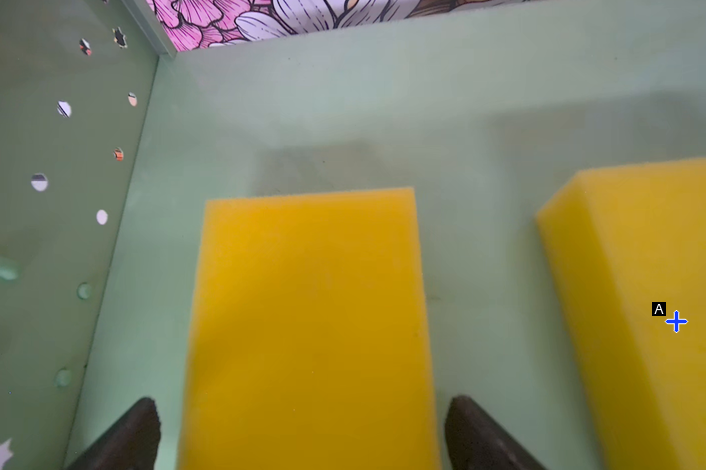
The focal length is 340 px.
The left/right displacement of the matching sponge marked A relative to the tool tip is 89mm right.
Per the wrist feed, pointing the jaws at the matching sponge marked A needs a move up.
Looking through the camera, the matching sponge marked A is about 79mm away.
